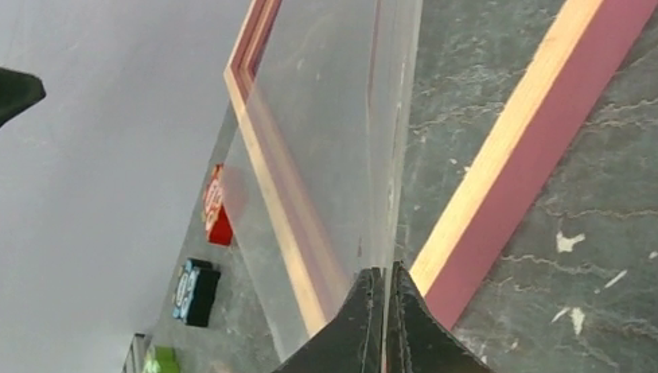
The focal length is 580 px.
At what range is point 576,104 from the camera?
0.180 metres

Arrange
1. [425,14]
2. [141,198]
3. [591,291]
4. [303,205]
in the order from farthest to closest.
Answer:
[141,198] → [303,205] → [425,14] → [591,291]

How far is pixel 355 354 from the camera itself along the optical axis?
88 millimetres

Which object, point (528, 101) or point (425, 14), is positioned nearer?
point (528, 101)

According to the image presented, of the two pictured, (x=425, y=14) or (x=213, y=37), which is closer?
(x=425, y=14)

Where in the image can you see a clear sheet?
(349, 92)

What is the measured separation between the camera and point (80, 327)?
28.52 inches

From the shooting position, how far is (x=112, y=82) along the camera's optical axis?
66.4 centimetres

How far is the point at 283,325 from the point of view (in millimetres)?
356

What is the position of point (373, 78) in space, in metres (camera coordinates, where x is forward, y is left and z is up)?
(0.334, -0.027, 0.061)

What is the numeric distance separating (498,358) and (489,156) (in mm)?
68

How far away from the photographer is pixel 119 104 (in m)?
0.672

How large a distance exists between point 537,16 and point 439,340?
0.551 ft

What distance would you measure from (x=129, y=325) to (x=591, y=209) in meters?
0.674

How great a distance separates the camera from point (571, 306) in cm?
16.8

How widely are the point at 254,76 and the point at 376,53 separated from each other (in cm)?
24.4

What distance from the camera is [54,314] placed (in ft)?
2.332

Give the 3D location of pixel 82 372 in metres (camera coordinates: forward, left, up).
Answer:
(0.739, 0.300, -0.230)
